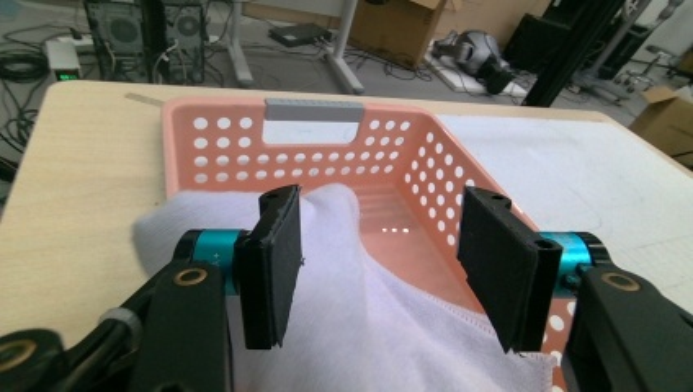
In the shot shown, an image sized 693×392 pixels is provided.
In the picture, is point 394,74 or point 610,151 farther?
point 394,74

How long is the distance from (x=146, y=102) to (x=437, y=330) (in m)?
0.366

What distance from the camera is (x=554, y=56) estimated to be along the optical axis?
1420 millimetres

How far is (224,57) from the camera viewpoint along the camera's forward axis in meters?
1.808

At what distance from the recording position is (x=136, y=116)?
358mm

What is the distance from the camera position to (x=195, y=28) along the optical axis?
4.653 feet

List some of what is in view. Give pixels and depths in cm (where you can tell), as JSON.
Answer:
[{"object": "basket", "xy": [245, 139], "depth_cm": 25.9}, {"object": "cloth", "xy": [368, 311]}]

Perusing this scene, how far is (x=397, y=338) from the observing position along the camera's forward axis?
222mm

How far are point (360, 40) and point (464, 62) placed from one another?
2.513 feet

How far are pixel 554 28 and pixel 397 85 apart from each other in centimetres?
159.0

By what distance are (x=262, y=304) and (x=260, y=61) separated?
2028mm

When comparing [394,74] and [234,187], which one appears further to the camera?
[394,74]

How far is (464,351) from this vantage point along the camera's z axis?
0.777ft

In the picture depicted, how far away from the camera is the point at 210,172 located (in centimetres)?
26.4

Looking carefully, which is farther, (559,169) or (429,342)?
(559,169)

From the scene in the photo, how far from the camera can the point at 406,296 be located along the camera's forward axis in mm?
257

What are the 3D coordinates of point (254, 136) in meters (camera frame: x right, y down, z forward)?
(-0.068, -0.044, 0.260)

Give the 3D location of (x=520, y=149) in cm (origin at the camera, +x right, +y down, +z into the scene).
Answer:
(24.5, -6.6, 50.0)
